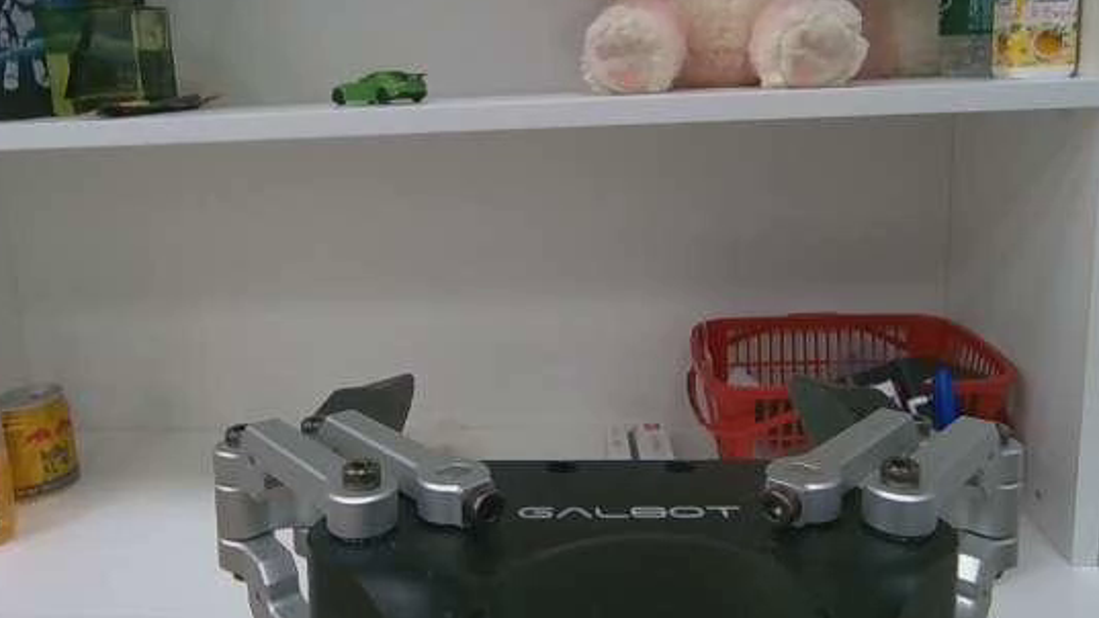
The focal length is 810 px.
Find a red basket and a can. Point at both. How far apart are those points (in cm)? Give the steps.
Red basket: at (819, 346), depth ≈ 78.7 cm
Can: at (37, 430), depth ≈ 71.6 cm
Gap in the image plane ≈ 72.5 cm
Depth gap = 78.7 - 71.6 = 7.1 cm
Distance = √(gap in the image plane² + depth gap²) = √(72.5² + 7.1²) = 72.8 cm
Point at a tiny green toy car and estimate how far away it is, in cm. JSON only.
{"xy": [379, 86], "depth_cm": 60.0}
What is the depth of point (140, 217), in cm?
82.7
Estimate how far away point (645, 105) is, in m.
0.534
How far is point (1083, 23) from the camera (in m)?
0.535
